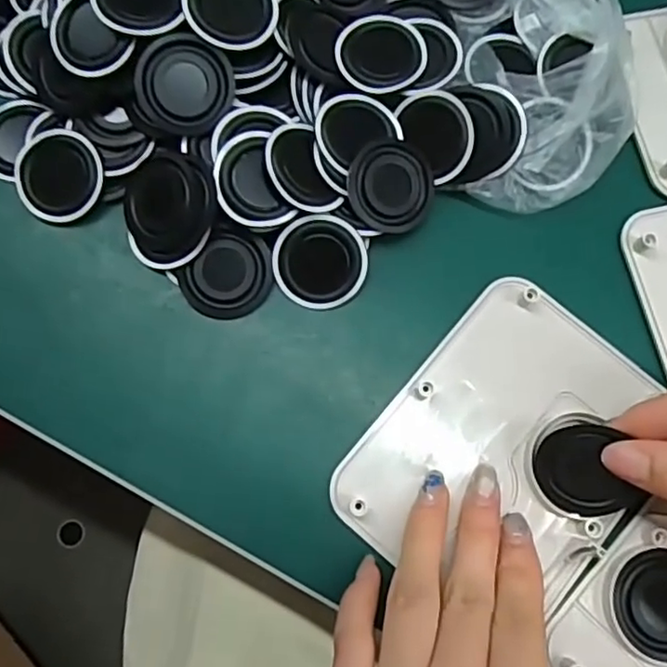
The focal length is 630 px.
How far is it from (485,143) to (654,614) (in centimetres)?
19.4

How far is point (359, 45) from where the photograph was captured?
0.27 meters

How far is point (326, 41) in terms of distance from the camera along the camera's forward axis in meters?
0.27

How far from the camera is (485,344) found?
26.4 cm

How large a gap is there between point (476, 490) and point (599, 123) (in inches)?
6.45

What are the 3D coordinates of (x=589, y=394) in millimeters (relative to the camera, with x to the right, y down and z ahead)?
(105, 25, 257)

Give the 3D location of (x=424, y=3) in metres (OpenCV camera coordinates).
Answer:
(0.041, -0.148, 0.282)

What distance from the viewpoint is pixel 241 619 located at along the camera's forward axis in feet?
1.20

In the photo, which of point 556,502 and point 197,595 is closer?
point 556,502

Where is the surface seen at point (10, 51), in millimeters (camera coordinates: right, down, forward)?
(-140, -122, 272)

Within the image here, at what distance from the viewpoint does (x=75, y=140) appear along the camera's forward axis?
266 mm

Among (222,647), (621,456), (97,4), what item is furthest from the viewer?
(222,647)

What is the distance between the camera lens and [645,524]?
0.25 meters

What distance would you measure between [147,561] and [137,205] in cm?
26.9

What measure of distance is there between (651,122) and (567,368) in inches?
4.94

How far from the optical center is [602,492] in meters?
0.24

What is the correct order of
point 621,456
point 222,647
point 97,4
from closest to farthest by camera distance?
point 621,456, point 97,4, point 222,647

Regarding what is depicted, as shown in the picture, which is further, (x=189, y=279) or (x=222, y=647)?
(x=222, y=647)

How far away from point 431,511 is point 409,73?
0.18 meters

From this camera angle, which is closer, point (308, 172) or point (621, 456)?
point (621, 456)

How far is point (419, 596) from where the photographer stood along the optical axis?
0.709 ft

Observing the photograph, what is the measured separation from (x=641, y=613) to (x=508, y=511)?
60 mm

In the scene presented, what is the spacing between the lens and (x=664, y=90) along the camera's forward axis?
29.5 cm
